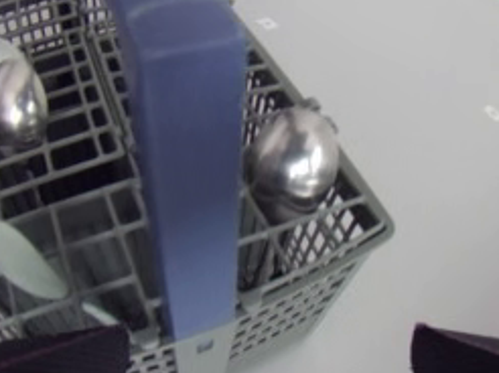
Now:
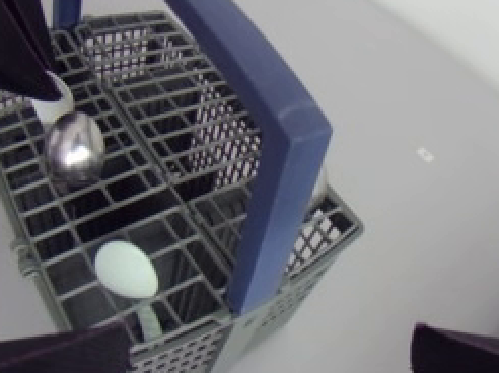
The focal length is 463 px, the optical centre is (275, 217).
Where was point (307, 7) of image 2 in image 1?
out of view
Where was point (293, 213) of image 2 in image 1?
moved
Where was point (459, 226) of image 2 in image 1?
out of view
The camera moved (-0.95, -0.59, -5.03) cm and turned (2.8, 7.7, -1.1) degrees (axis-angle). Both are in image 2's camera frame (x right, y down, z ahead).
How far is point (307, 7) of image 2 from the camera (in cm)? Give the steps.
Same point in image 1: out of view, so can't triangulate
Depth ≈ 62.8 cm
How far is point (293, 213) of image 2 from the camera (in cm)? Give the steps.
Same point in image 1: it moved, so can't triangulate
Depth ≈ 14.6 cm
